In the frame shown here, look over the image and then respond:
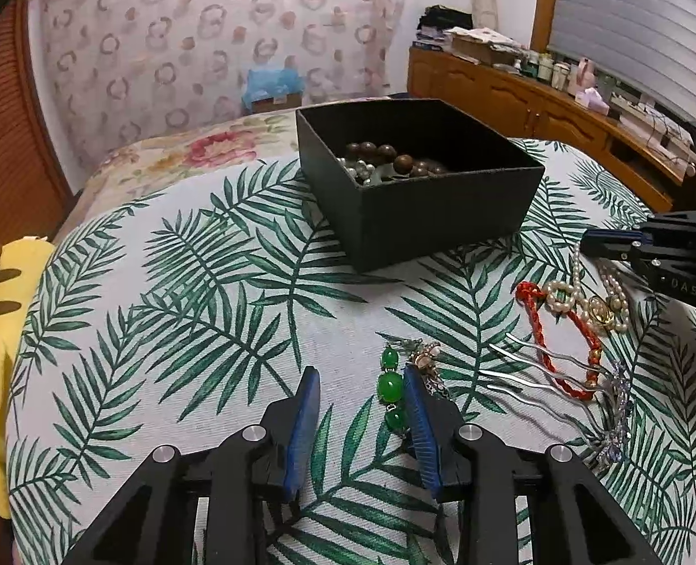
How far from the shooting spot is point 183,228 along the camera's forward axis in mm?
202

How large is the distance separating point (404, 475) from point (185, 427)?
97 mm

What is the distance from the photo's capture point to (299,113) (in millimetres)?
195

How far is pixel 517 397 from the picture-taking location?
0.116 meters

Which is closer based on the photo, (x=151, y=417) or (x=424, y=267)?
(x=151, y=417)

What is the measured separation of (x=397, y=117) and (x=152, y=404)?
262 mm

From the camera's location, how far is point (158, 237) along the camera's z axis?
0.196m

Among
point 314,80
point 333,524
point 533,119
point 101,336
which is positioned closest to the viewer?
point 333,524

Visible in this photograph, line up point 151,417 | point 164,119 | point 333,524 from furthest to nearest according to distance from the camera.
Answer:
1. point 164,119
2. point 151,417
3. point 333,524

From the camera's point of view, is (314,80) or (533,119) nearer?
(533,119)

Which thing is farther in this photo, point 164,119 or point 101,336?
point 164,119

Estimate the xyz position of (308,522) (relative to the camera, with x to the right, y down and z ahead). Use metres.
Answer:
(-0.016, 0.091, 0.091)

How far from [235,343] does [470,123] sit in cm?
22.5

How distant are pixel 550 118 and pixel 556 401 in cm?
145.9

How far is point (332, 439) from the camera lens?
0.114 meters

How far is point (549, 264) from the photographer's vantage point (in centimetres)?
17.8

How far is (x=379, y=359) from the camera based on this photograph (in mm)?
137

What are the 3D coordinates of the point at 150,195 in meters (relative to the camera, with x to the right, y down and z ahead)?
(-0.178, -0.080, 0.230)

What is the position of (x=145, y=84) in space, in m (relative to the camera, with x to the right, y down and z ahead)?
(-1.216, -1.197, 1.255)

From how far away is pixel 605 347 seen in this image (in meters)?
0.135

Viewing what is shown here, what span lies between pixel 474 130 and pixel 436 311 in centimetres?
15.0

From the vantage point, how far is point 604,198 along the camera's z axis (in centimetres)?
25.0

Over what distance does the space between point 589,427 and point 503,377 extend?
59 millimetres
